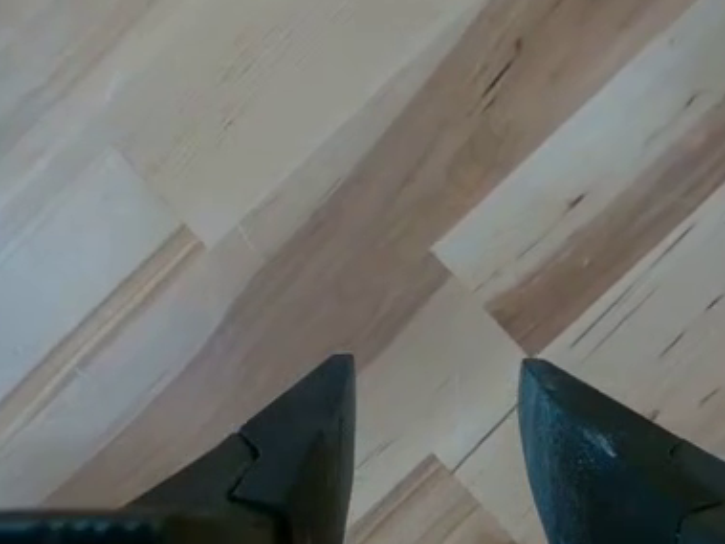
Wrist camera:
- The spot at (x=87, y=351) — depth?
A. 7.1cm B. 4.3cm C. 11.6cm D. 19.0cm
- D. 19.0cm
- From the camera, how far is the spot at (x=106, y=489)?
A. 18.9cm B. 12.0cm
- A. 18.9cm
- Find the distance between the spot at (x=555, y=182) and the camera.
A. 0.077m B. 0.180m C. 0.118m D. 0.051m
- B. 0.180m
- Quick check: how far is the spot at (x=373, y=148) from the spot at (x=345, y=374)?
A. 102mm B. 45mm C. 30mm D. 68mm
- A. 102mm
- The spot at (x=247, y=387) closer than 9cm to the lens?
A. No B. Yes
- A. No
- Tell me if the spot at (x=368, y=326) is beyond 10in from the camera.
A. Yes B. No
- B. No
